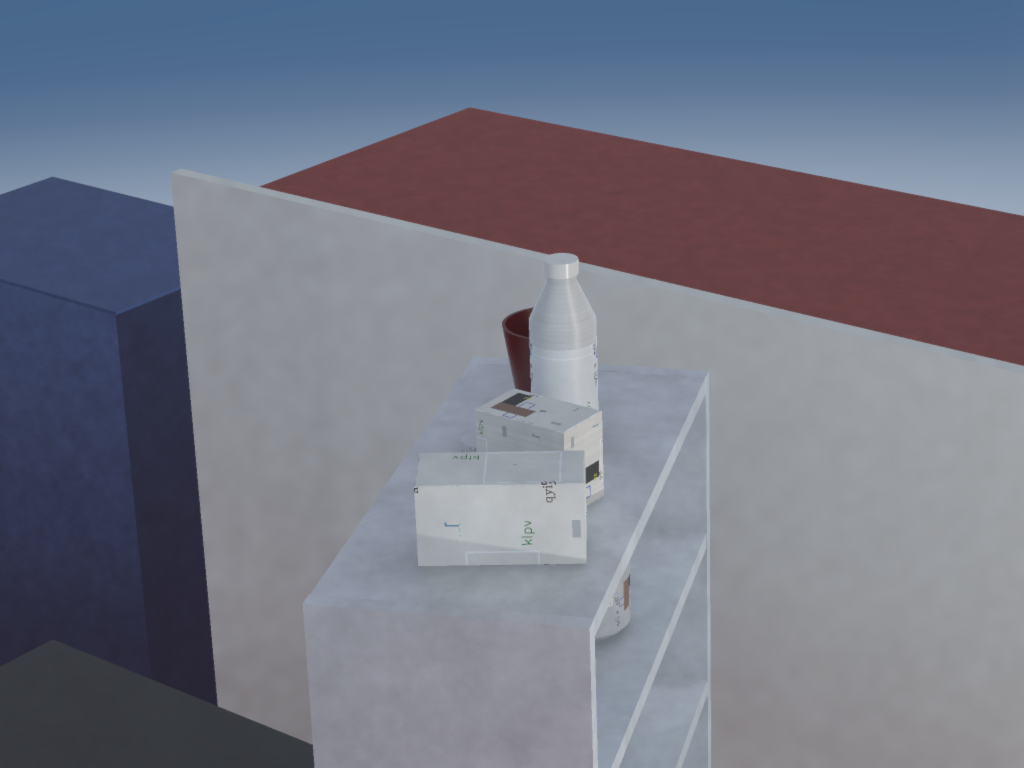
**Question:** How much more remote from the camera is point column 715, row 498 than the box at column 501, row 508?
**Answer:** 0.94 meters, approximately.

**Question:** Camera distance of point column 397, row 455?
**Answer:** It's about 3.32 meters away.

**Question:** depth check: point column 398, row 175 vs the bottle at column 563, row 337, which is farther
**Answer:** Point column 398, row 175 sits farther back.

